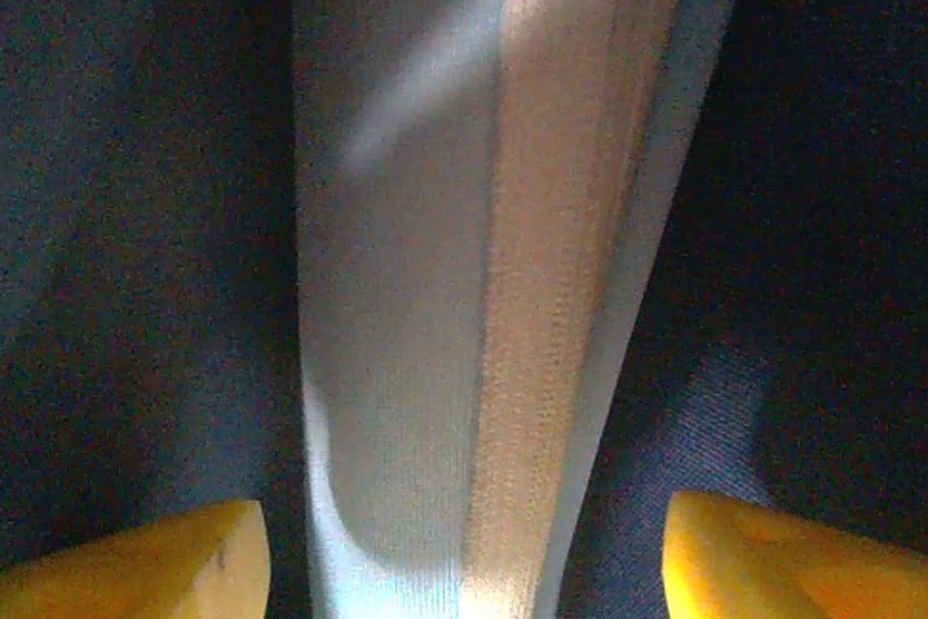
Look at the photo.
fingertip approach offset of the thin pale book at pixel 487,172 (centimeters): 1.0
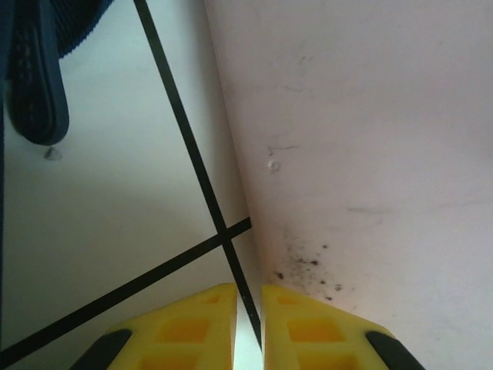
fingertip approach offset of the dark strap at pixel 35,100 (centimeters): 0.7
